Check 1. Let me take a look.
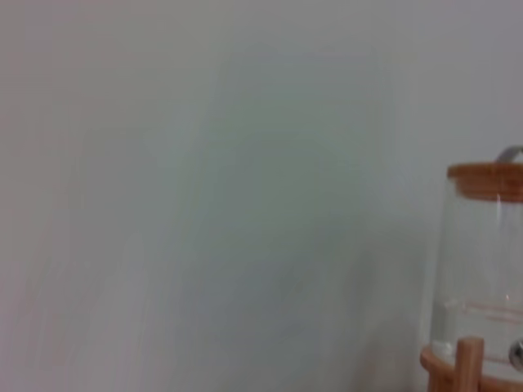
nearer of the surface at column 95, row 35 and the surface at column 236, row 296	The surface at column 95, row 35.
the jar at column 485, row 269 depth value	51.8 cm.
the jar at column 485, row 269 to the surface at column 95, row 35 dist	44.5 cm.
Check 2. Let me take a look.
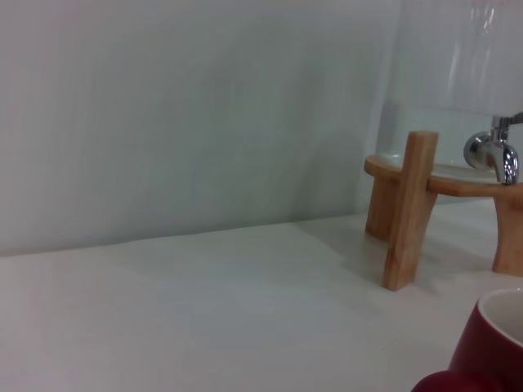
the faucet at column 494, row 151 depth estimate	39.6 cm.
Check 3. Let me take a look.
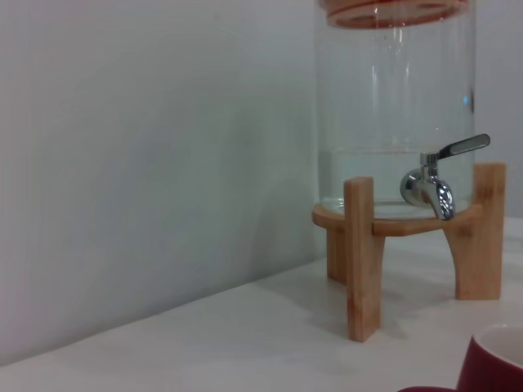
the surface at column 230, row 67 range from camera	54.1 cm.
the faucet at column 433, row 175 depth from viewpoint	40.2 cm.
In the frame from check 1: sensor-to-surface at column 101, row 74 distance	46.0 cm.
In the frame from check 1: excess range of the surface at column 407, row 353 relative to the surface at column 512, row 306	20.3 cm.
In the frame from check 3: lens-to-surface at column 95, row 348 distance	43.8 cm.
